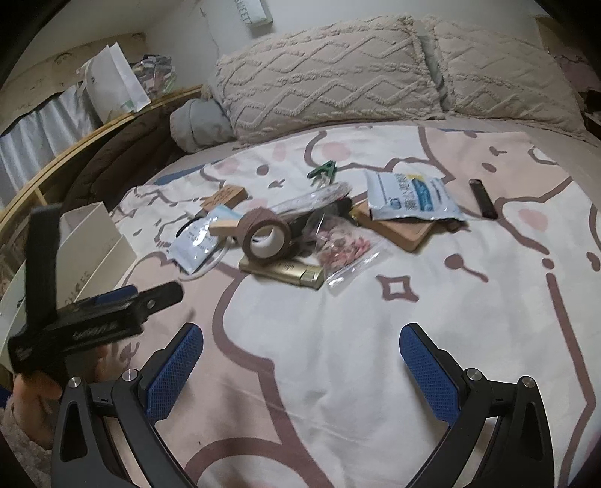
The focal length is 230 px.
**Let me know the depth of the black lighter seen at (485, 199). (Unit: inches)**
Its depth is about 7 inches.

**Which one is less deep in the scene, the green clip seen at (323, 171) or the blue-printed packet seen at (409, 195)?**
The blue-printed packet is the nearer one.

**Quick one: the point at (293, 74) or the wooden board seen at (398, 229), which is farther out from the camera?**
I'd go with the point at (293, 74).

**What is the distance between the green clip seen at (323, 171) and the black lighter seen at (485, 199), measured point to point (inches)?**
Straight line: 8 inches.

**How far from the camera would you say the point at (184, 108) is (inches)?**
26 inches or so.

